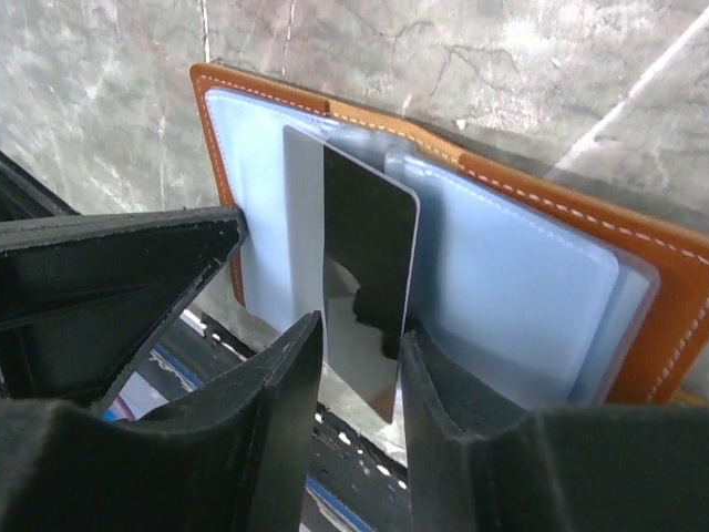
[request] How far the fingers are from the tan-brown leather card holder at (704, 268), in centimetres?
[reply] 9.1
